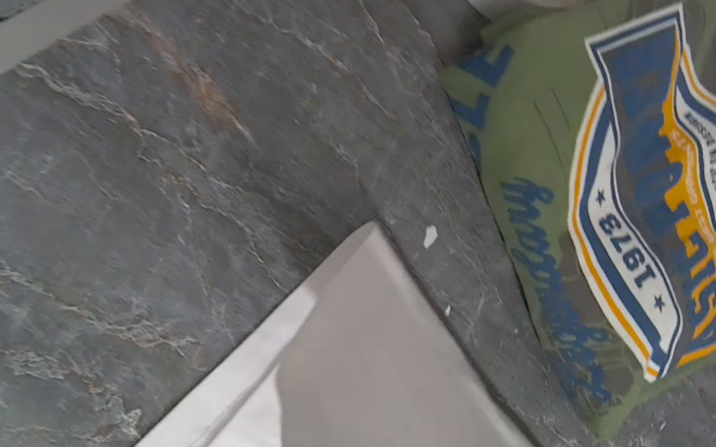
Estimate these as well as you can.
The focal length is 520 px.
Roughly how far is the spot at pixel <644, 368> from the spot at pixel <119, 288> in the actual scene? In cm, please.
22.7 cm

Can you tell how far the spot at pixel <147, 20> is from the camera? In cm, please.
20.6 cm

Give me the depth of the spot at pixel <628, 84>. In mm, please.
250 mm

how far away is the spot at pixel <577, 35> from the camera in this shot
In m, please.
0.240 m

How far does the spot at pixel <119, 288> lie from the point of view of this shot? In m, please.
0.192 m

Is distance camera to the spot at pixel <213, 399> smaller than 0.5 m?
yes

